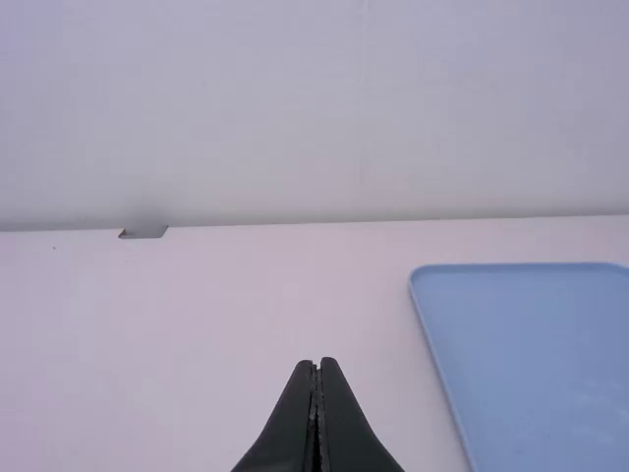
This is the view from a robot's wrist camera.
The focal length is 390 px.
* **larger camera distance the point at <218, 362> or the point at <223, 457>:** point at <218, 362>
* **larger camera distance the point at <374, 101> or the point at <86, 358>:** point at <374, 101>
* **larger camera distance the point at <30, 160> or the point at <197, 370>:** point at <30, 160>
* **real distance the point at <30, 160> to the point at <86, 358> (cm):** 35.9
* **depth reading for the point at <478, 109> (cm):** 52.9
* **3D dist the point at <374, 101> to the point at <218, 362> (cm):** 38.3
